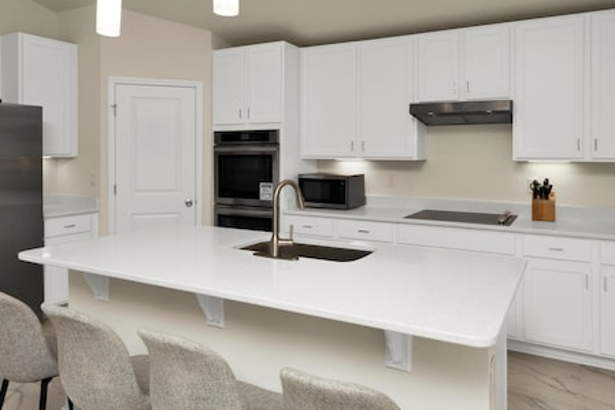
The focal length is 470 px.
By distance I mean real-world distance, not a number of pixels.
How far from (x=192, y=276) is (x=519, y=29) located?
115 inches

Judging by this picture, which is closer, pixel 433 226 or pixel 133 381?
pixel 133 381

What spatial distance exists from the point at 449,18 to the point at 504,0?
46 centimetres

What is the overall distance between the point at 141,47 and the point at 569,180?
384 cm

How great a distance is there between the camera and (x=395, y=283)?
166 cm

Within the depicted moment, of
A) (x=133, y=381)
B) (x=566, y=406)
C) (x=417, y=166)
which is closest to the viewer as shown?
(x=133, y=381)

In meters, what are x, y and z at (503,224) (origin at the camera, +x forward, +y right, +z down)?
(3.33, 1.39, 0.13)

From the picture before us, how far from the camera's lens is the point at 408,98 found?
12.4 ft

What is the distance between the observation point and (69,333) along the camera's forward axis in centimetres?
168

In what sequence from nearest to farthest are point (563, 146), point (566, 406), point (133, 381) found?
point (133, 381) → point (566, 406) → point (563, 146)

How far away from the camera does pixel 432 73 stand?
12.0 ft

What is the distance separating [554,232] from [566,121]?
2.63 ft

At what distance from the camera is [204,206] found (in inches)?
180

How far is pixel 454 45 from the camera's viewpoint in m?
3.57

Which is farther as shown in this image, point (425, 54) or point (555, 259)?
point (425, 54)

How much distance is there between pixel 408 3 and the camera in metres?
3.50

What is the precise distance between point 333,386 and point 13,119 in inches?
140

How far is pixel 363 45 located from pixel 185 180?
206 cm

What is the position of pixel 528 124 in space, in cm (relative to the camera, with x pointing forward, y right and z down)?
(336, 160, -59)

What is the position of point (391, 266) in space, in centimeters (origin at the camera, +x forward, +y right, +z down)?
(190, 34, 24)

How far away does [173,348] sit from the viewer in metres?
1.38

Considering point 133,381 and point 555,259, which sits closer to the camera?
point 133,381

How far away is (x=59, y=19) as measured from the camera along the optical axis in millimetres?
4670
